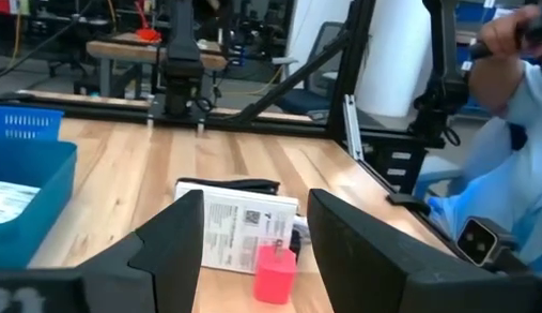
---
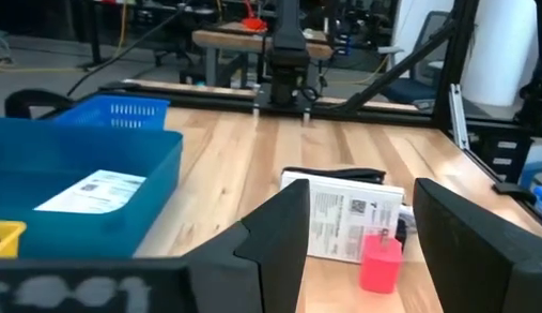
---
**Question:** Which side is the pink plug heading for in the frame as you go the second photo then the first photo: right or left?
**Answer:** left

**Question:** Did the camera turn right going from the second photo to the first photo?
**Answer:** yes

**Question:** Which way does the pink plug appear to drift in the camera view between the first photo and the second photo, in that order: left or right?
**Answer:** right

